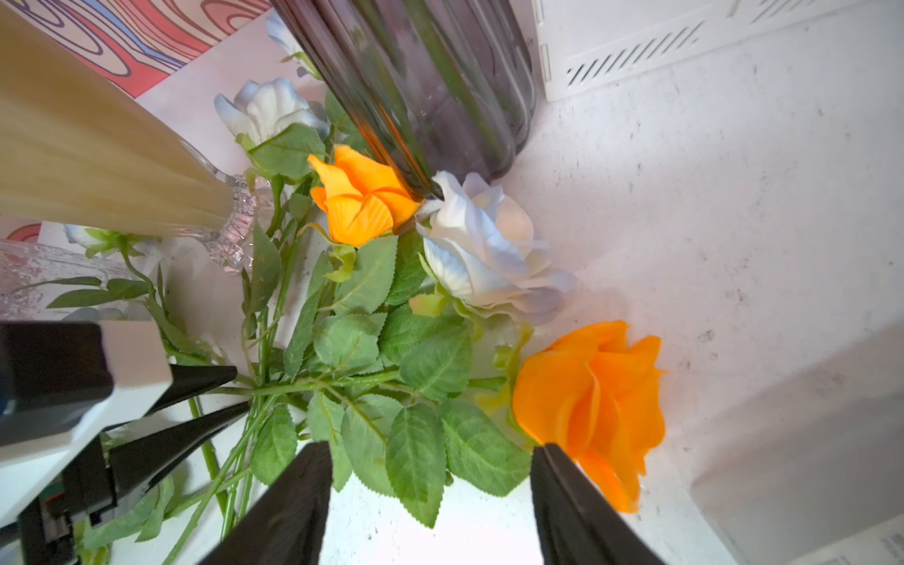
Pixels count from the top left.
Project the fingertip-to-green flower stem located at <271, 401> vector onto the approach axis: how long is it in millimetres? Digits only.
99

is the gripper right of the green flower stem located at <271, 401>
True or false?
true

